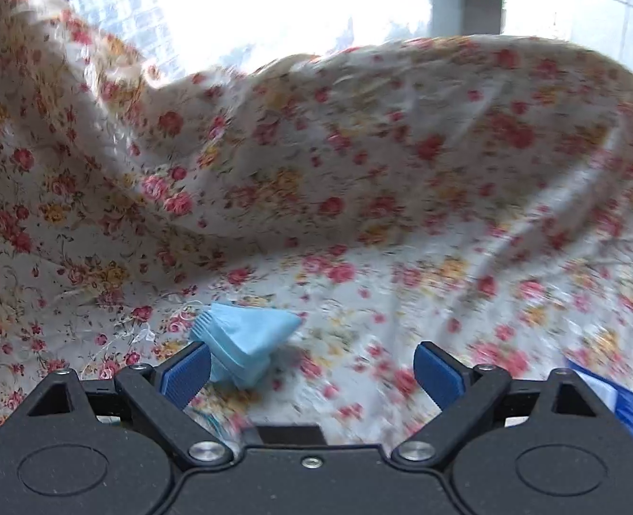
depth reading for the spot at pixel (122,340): 12.5 inches
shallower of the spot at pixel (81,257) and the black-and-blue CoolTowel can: Not visible
